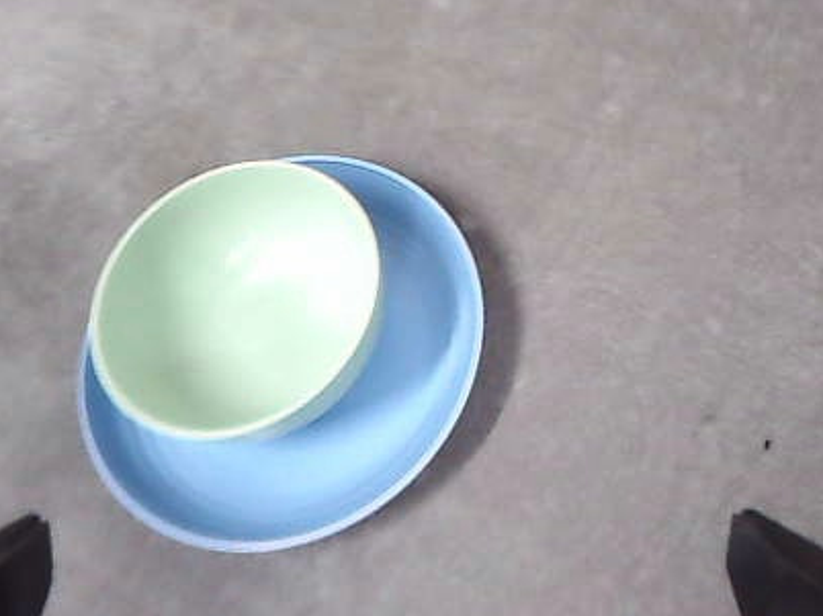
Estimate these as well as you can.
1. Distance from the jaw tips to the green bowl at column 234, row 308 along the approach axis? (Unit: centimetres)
31.7 centimetres
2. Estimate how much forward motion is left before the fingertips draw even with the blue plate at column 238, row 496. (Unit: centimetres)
25.3 centimetres
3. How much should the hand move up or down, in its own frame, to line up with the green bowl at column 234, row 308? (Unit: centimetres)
down 8.4 centimetres
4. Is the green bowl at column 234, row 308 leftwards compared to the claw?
yes
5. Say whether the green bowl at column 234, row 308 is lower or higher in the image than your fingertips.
higher
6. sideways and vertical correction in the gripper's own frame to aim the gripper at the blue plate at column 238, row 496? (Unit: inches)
left 2.7 inches, down 5.9 inches
